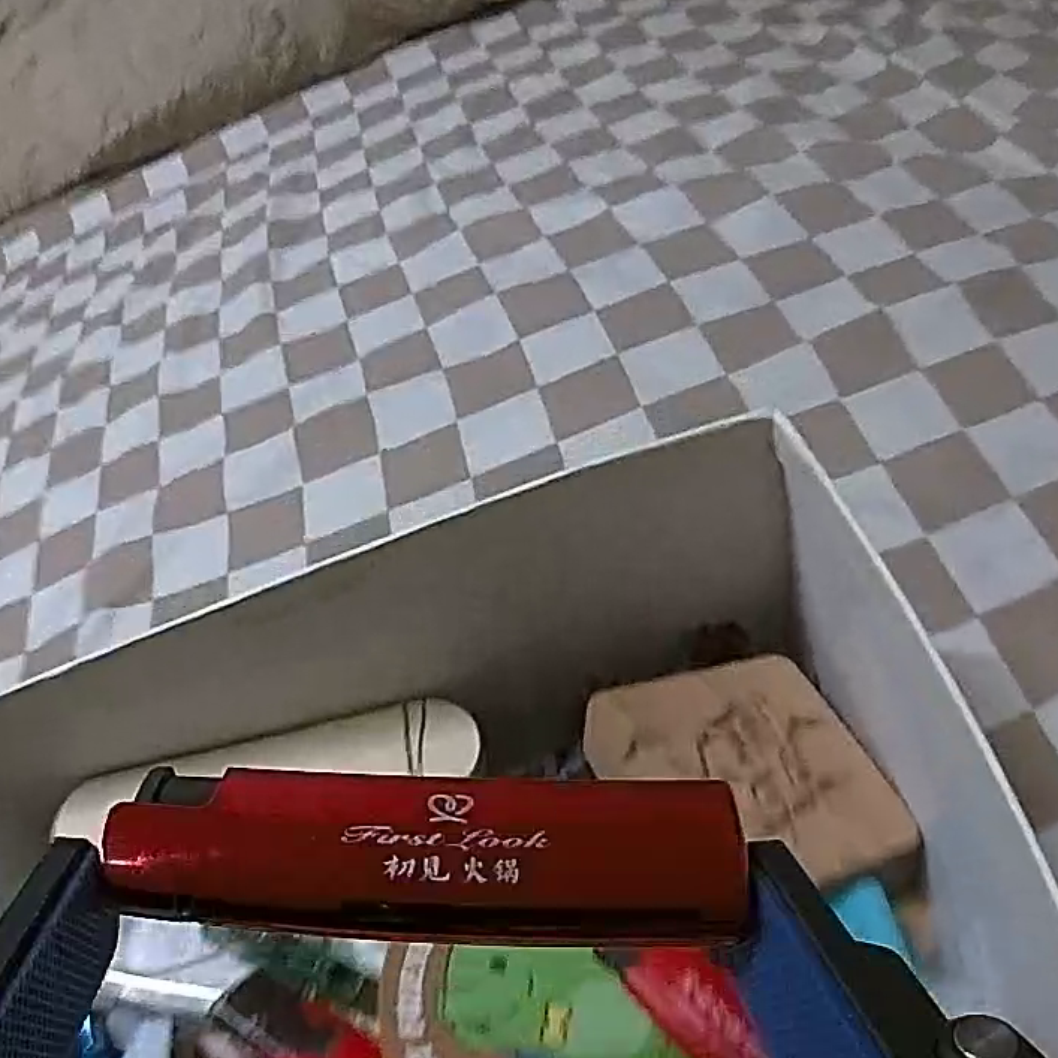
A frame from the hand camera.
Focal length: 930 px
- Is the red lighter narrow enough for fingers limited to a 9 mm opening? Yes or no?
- No.
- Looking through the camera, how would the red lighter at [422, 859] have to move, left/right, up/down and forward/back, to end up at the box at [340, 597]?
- 21 mm to the left, 32 mm up, 131 mm forward.
